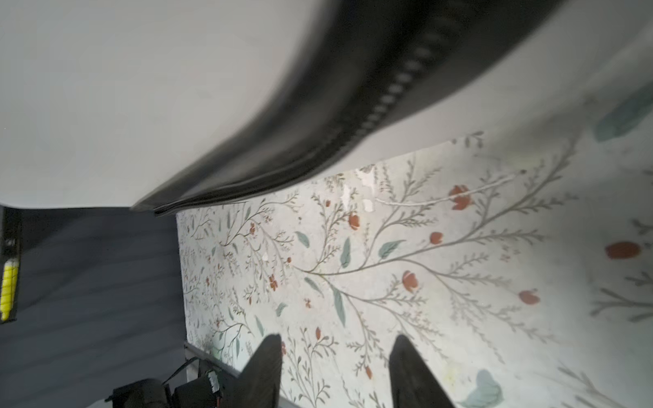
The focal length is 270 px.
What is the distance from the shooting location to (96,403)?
401mm

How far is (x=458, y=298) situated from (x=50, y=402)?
0.839 m

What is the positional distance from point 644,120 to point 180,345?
89.1 cm

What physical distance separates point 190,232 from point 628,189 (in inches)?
26.64

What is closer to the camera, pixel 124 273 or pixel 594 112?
pixel 594 112

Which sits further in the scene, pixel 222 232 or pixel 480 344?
pixel 222 232

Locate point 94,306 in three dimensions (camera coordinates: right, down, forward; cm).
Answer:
(-53.0, 21.9, 65.6)

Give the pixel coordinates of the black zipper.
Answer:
[382,95]

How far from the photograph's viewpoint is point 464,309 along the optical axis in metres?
0.140

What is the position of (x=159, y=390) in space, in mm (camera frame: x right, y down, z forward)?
(-255, 268, 443)

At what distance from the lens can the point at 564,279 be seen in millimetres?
106

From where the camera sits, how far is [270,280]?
1.051 feet

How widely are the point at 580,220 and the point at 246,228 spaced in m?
0.335

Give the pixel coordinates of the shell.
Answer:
(106,61)

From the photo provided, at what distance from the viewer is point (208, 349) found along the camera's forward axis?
55.4cm

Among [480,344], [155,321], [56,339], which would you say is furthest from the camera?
[155,321]

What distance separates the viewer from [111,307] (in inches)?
26.53

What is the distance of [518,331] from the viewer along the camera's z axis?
12.1 cm

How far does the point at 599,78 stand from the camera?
9.4 centimetres
